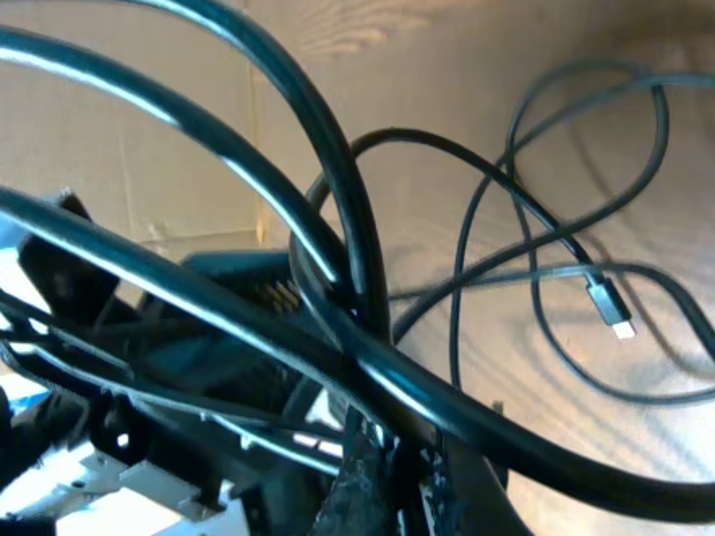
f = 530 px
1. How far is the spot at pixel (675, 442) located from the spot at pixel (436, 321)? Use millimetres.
225 mm
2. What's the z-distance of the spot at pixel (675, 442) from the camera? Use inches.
9.9 in
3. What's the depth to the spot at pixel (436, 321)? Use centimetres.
45.4 cm
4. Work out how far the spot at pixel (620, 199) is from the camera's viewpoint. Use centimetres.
26.6 cm
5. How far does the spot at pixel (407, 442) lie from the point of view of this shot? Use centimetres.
8.3 cm
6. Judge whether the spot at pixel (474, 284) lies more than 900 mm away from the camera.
No
